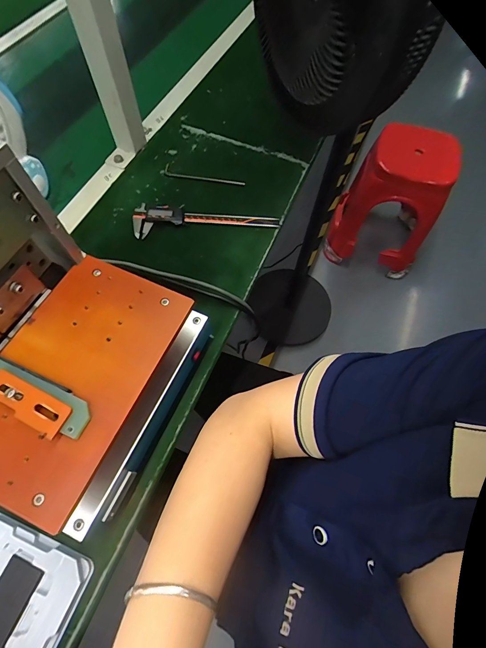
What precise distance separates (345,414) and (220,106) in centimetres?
76.9

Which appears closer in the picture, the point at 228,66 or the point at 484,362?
the point at 484,362

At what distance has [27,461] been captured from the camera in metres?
0.271

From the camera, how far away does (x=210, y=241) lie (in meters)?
0.504

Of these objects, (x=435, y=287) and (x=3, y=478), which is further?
(x=435, y=287)

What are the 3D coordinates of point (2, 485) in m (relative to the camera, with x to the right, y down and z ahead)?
(-0.195, 0.131, 0.261)

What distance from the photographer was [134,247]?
49.5cm

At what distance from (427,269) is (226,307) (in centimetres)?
120.6

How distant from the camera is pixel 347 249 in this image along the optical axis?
1296mm

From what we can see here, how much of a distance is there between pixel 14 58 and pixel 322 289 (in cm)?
115.2

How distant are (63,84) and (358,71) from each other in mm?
648

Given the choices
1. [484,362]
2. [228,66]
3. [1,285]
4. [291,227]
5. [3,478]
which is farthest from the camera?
[291,227]

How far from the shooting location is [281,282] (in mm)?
1315

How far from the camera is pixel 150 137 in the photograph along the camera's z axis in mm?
605

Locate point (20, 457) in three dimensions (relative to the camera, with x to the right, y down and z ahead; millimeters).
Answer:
(-188, 113, 271)

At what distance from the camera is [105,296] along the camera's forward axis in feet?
1.112

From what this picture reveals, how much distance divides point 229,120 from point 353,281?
0.833 metres

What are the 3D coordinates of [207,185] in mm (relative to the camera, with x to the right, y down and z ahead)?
(-63, -242, 562)

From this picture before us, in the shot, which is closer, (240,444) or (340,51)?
(240,444)

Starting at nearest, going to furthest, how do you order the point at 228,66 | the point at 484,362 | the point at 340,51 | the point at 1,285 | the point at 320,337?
the point at 484,362 → the point at 1,285 → the point at 340,51 → the point at 228,66 → the point at 320,337

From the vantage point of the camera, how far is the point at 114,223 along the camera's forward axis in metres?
0.520

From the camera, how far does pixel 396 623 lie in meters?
0.164

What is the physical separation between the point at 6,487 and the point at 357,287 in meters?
1.327
